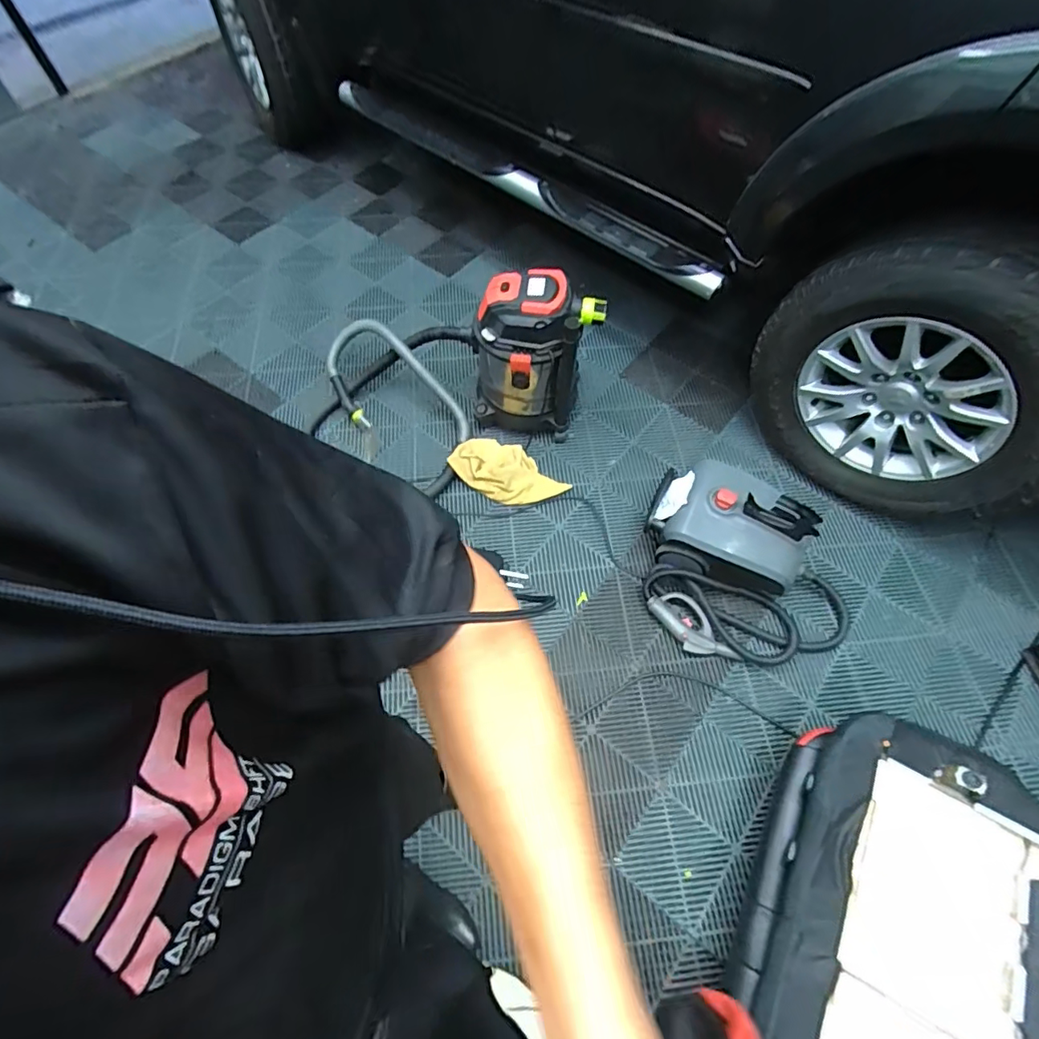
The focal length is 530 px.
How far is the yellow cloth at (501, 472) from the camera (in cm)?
165.6
